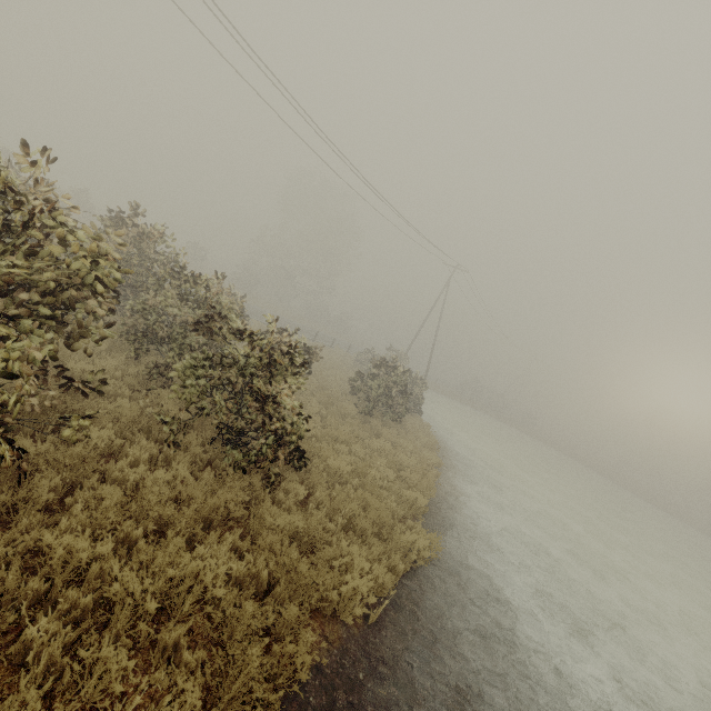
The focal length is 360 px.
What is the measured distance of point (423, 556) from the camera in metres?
7.41

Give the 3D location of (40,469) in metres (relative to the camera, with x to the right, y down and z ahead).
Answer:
(-4.17, 1.51, 4.71)

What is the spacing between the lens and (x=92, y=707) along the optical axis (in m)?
3.03

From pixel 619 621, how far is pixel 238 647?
36.9ft

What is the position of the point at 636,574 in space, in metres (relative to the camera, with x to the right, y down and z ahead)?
(11.52, 9.01, 14.60)

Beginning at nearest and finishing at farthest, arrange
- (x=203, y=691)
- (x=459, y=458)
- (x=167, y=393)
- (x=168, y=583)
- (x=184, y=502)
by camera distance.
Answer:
1. (x=203, y=691)
2. (x=168, y=583)
3. (x=184, y=502)
4. (x=167, y=393)
5. (x=459, y=458)

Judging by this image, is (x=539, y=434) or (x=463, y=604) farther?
(x=539, y=434)

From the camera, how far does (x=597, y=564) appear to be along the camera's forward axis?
1327cm

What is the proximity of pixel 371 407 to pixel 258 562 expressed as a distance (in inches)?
408

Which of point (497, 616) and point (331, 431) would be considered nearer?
point (497, 616)

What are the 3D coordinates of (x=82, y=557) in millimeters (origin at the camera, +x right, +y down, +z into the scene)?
(-2772, 2049, 3613)

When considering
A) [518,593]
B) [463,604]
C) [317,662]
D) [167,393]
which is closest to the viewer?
[317,662]

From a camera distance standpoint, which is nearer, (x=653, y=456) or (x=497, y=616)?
(x=497, y=616)

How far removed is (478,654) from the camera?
584cm

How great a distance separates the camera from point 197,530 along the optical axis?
191 inches

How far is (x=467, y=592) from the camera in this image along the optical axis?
7.32 meters

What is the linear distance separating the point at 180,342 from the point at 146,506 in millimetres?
4290

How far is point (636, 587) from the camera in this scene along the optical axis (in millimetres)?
13148

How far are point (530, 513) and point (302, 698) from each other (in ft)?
46.9

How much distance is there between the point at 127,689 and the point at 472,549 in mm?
8165

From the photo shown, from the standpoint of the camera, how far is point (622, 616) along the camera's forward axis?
33.4ft
